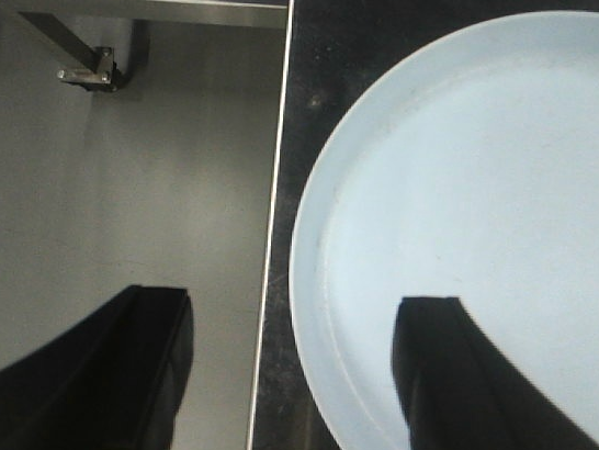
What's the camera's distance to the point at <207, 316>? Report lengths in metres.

The point at <207, 316> appears at a camera distance of 1.047 m.

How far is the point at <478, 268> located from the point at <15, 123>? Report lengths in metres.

Measured point to point, the point at <478, 268> and the point at <15, 123> are 1.147 m apart.

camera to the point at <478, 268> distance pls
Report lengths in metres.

The point at <478, 268> sits 0.204 m from the camera.

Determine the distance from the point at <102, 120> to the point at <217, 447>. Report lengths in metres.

Going straight from the point at <102, 120> to the point at <217, 447> covers 0.681 m.

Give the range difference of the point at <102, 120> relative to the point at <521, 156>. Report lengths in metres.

From the viewpoint, the point at <102, 120> is farther than the point at <521, 156> by approximately 0.897 m.

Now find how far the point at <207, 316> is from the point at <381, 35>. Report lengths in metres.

The point at <381, 35> and the point at <207, 316> sit about 0.893 m from each other.

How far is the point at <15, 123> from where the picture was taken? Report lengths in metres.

The z-distance from the camera to the point at <15, 123> is 1.116 m.

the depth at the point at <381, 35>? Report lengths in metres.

In camera coordinates, the point at <381, 35> has a depth of 0.216 m.

